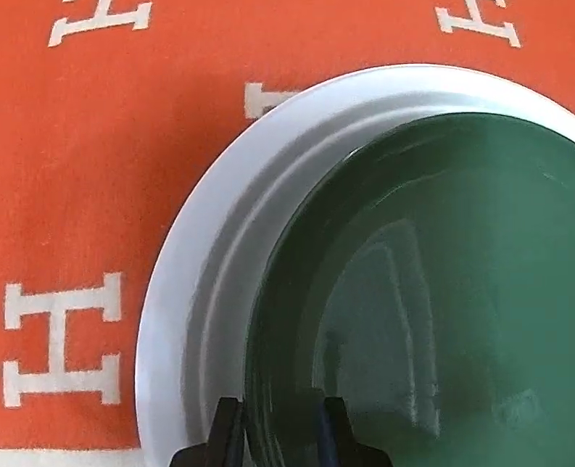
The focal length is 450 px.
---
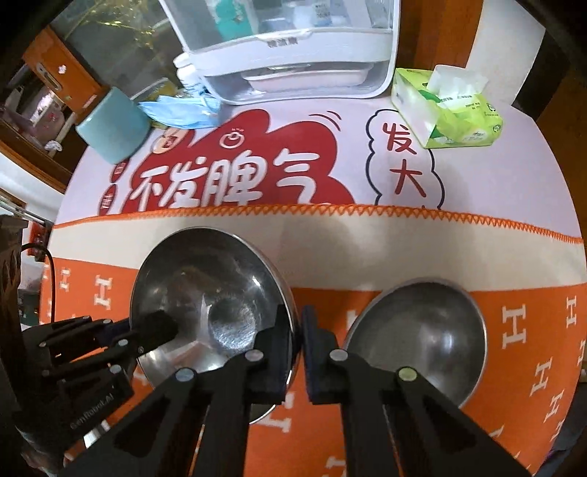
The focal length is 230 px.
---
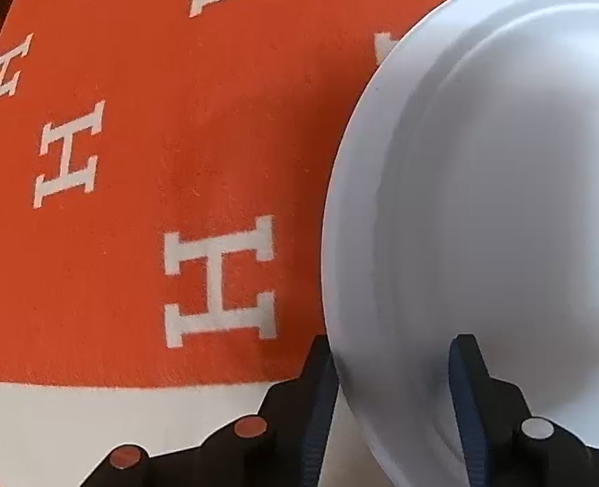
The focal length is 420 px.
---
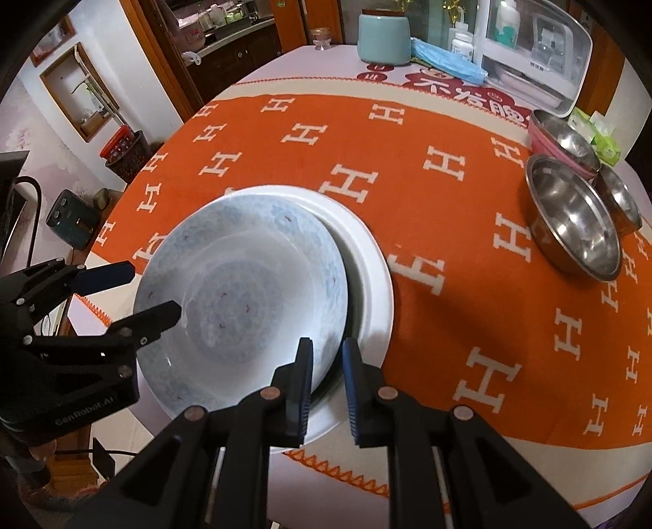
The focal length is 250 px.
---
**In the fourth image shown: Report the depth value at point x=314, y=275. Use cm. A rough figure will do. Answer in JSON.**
{"result_cm": 17}

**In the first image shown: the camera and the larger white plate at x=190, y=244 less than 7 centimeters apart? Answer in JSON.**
{"result": false}

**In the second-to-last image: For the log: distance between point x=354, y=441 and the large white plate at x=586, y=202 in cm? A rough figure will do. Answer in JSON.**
{"result_cm": 12}

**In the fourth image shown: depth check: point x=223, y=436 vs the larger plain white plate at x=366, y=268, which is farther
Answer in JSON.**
{"result": "larger plain white plate at x=366, y=268"}

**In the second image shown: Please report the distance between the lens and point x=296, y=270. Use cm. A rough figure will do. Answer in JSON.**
{"result_cm": 20}

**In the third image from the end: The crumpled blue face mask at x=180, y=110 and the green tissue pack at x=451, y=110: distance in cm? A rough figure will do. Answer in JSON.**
{"result_cm": 35}

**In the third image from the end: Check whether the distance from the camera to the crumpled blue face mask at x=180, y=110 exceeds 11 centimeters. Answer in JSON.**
{"result": true}

